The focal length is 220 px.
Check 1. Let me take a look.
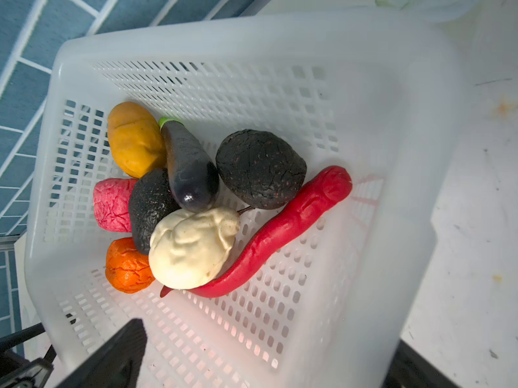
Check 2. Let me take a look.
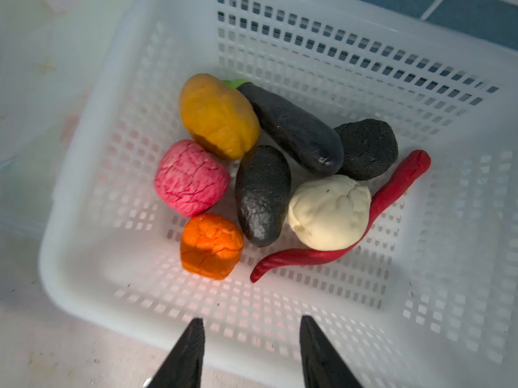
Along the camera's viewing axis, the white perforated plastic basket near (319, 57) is 209 mm out.
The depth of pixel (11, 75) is 259 mm.
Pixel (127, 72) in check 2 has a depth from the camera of 153 mm.
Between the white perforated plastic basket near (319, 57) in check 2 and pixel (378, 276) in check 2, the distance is 226 mm.
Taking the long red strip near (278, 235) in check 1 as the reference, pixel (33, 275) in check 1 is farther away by 54 mm.
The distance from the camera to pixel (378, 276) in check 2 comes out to 255 mm.
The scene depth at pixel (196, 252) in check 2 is 194 mm.
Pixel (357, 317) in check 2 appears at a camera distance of 248 mm.
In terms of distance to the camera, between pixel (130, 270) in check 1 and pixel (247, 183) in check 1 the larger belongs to pixel (130, 270) in check 1.
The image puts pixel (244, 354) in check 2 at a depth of 142 mm.
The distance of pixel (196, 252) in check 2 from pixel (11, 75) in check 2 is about 315 mm.
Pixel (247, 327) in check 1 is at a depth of 217 mm.
